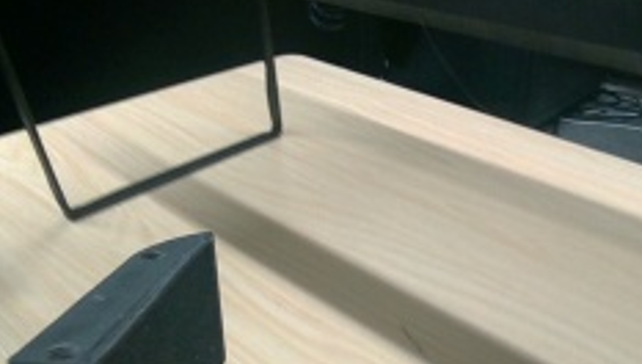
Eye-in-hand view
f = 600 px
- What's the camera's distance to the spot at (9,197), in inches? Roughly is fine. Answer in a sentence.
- Looking through the camera, the spot at (9,197) is about 19 inches away.
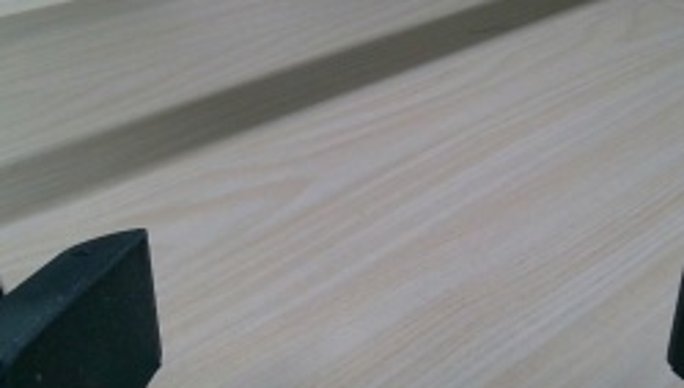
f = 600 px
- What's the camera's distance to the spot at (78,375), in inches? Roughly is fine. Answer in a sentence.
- Looking through the camera, the spot at (78,375) is about 3 inches away.
